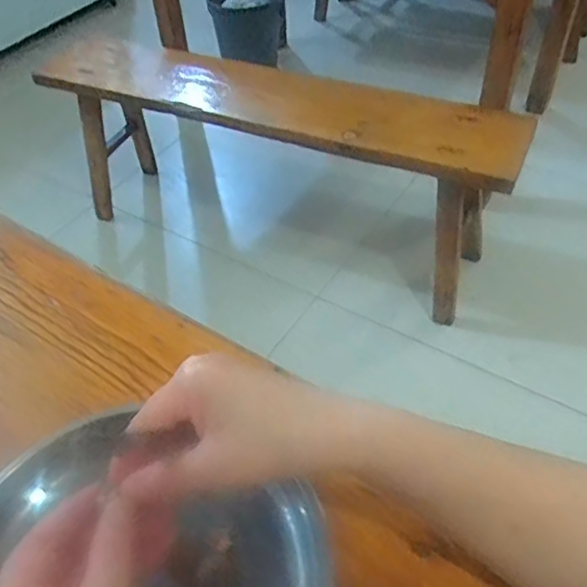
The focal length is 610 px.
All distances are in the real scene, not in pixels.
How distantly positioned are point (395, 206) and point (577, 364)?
662 mm

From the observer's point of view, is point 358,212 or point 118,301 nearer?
point 118,301

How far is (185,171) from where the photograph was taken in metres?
1.88

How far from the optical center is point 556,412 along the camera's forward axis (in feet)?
4.33

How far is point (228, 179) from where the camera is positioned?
1.85 metres

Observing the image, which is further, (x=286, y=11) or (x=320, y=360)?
(x=286, y=11)

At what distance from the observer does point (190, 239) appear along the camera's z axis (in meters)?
1.73

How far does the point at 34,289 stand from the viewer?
0.57 metres

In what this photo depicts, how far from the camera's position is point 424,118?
1.30 meters

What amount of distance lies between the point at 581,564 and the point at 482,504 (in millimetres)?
69

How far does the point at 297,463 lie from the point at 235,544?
117 millimetres

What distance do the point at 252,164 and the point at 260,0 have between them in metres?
0.73

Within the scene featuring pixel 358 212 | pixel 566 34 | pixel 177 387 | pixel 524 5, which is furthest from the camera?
pixel 566 34

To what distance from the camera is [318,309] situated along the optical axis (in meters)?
1.52

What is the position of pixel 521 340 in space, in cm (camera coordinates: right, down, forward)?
(53.6, 11.2, 142.5)

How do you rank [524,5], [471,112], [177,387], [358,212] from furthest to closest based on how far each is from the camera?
[358,212] → [524,5] → [471,112] → [177,387]

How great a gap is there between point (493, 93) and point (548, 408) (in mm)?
902

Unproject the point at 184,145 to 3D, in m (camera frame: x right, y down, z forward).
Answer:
(-0.348, -0.470, 1.927)

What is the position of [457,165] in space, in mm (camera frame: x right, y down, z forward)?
(327, -254, 1206)

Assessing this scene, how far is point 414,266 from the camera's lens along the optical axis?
1668mm

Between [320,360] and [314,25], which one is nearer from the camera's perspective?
[320,360]

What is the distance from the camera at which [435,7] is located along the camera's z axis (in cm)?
264.3

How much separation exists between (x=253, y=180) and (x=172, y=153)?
0.29 metres
